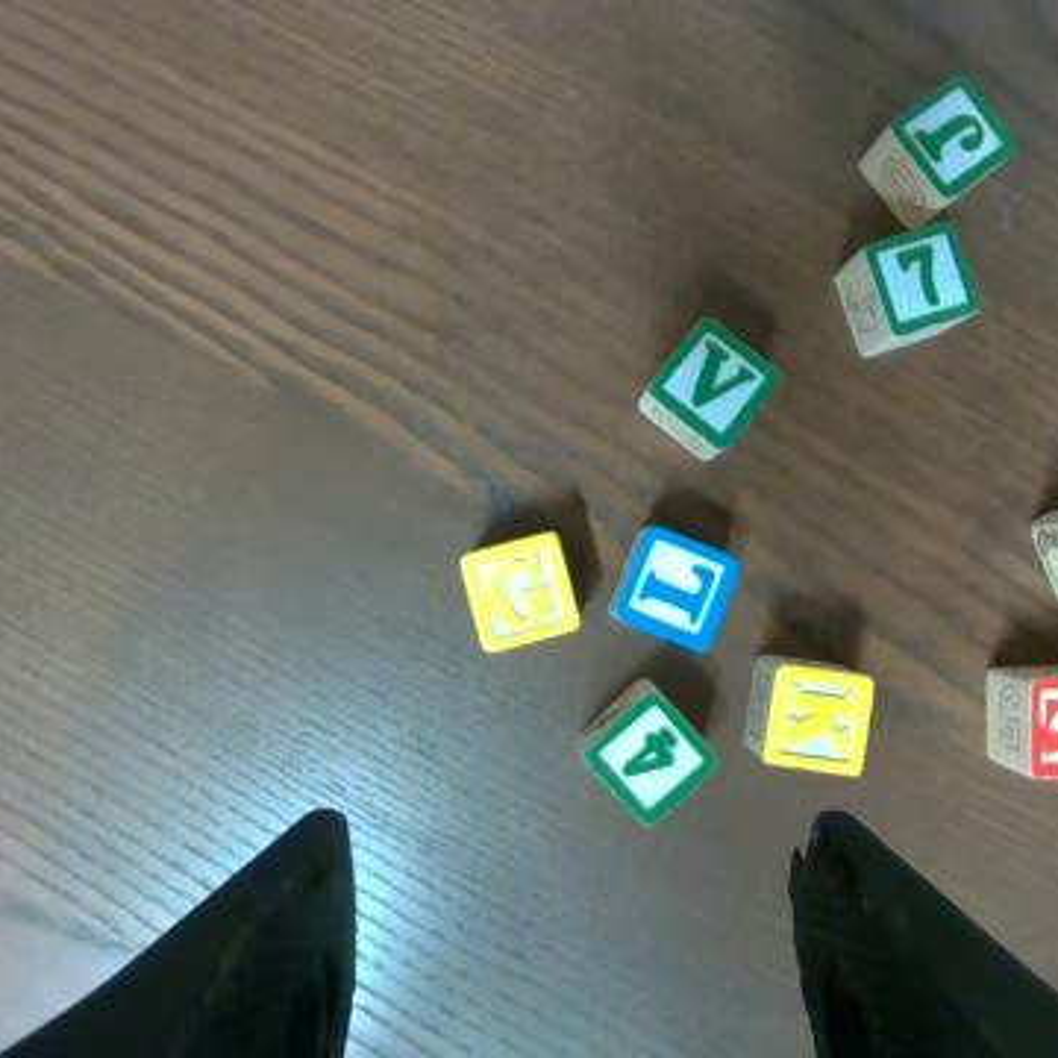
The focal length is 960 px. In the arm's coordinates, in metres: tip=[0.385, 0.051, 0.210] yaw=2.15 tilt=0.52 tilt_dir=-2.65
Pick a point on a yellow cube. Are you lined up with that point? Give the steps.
Yellow cube: at (524, 612)
Going straight down, the gripper lands at: (530, 672)
Error right in the picture ≈ -0.003 m
Error up in the picture ≈ 0.021 m
Picture right, in the arm's axes = (cos(yaw), sin(yaw)) = (cos(2.15), sin(2.15)) = (-0.547, 0.837)
Picture up, in the arm's axes = (-sin(yaw), cos(yaw)) = (-0.837, -0.547)
Move = error right × picture right + error up × picture up = -0.003 × (-0.547, 0.837) + 0.021 × (-0.837, -0.547) = (-0.016, -0.014) m
Goal = tip + move = (0.385, 0.051) + (-0.016, -0.014) = (0.369, 0.037) m
Length of the move = √((-0.016)² + (-0.014)²) = 0.021 m
Lined up (within 0.02 m)? 0.021 ≥ 0.02, so no
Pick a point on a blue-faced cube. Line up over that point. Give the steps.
Blue-faced cube: at (683, 574)
Going straight down, the gripper lands at: (530, 672)
Error right in the picture ≈ 0.044 m
Error up in the picture ≈ 0.032 m
Picture right, in the arm's axes = (cos(yaw), sin(yaw)) = (cos(2.15), sin(2.15)) = (-0.547, 0.837)
Picture up, in the arm's axes = (-sin(yaw), cos(yaw)) = (-0.837, -0.547)
Move = error right × picture right + error up × picture up = 0.044 × (-0.547, 0.837) + 0.032 × (-0.837, -0.547) = (-0.051, 0.019) m
Goal = tip + move = (0.385, 0.051) + (-0.051, 0.019) = (0.334, 0.070) m
Length of the move = √((-0.051)² + 0.019²) = 0.054 m
Lined up before moving (within 0.02 m)? 0.054 ≥ 0.02, so no
